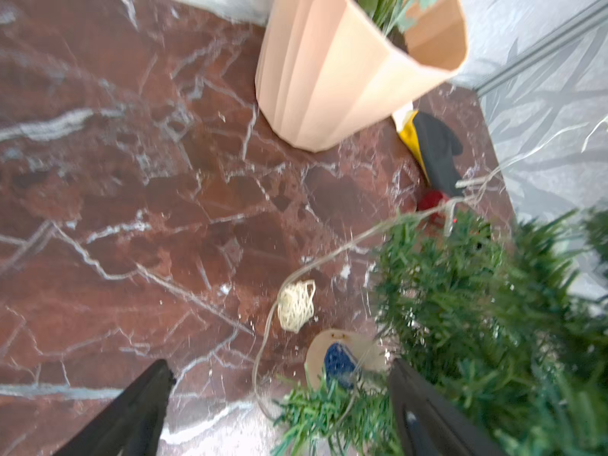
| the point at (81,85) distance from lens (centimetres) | 24 |
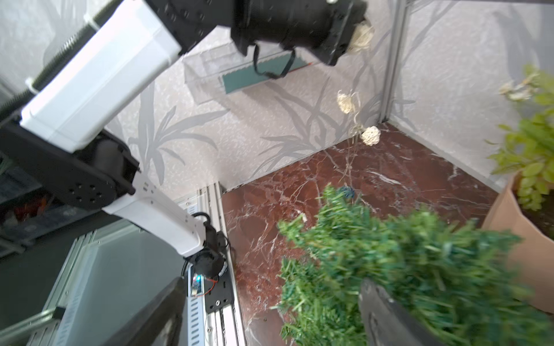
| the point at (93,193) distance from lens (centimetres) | 25 |
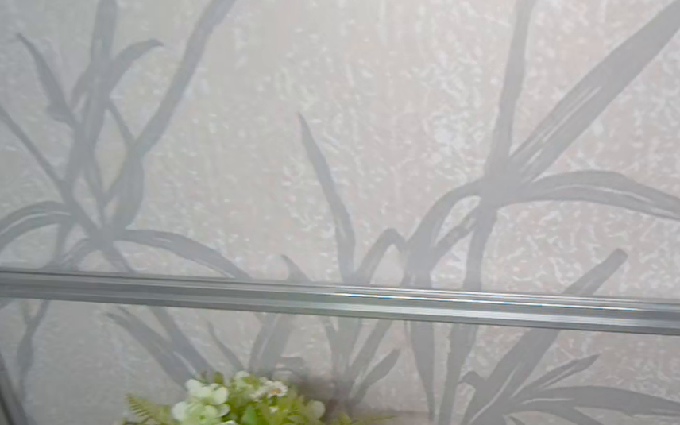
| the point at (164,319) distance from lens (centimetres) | 84 |
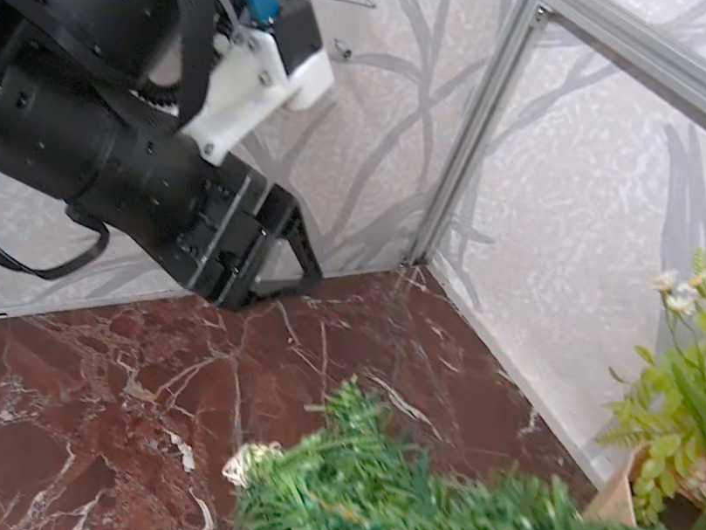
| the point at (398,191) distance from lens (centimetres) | 92 |
